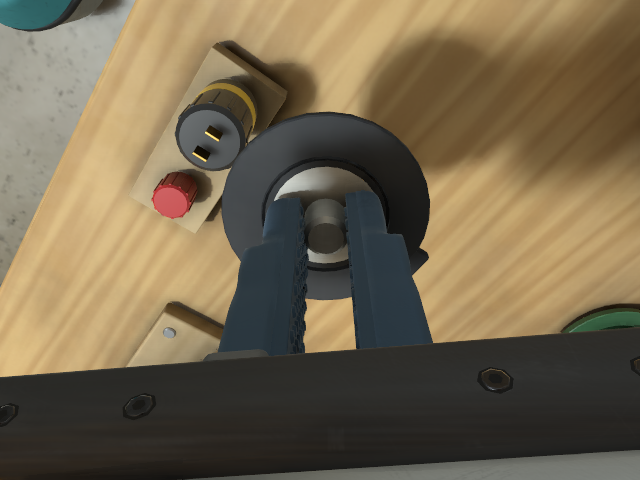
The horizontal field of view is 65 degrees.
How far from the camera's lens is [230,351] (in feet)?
0.309

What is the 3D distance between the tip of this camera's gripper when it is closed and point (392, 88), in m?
0.114

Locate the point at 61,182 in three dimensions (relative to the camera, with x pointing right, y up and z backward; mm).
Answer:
(-141, 31, -272)

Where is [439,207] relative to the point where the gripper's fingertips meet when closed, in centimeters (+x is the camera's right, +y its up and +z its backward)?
(6.5, 1.2, -11.6)

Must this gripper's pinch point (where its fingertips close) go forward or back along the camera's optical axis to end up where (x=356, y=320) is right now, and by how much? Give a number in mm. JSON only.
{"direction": "back", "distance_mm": 57}

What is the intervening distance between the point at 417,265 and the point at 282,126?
6.7cm

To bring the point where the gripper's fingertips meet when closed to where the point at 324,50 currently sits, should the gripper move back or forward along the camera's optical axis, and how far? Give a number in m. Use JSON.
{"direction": "forward", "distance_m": 0.075}

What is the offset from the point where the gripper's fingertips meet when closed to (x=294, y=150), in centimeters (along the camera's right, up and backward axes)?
(-1.0, 2.2, 1.0)

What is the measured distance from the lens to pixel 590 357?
2.79 inches

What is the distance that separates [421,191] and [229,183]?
0.062m

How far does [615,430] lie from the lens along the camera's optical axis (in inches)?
2.38

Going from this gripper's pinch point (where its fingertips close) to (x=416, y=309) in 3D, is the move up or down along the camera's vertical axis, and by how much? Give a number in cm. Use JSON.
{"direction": "down", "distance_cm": 2.0}

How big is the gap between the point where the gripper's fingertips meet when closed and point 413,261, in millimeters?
35

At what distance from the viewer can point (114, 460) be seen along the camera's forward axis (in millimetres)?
64

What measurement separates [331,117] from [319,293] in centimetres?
6.5

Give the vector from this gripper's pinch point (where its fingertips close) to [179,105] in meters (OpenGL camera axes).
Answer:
(-0.069, 0.058, -0.074)

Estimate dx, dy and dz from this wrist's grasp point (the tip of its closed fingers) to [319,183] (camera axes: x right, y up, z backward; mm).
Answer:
(-2, 12, 4)

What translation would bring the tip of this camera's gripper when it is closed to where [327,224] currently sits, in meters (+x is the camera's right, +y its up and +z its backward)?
(0.000, -0.001, 0.013)

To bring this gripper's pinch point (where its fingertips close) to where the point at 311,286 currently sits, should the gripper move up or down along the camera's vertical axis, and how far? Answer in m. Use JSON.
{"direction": "down", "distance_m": 0.023}

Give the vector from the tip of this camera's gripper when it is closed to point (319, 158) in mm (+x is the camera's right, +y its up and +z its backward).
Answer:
(-2, 19, 9)
